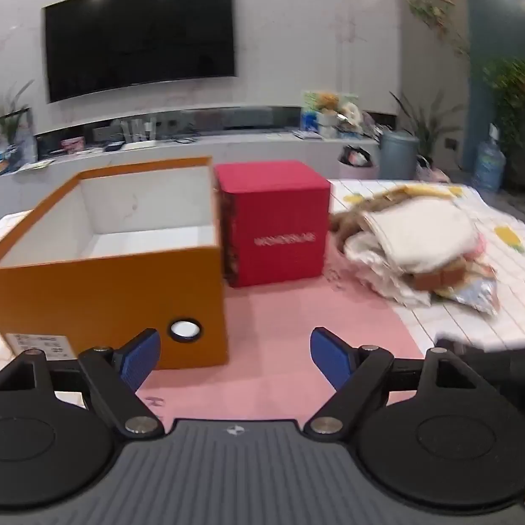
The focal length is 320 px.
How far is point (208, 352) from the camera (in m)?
0.264
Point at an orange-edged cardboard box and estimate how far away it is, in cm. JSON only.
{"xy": [131, 243], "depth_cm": 47.2}
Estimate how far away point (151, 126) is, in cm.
178.5
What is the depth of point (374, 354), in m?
0.096
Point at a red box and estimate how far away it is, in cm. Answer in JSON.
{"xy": [274, 213], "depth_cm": 32.7}
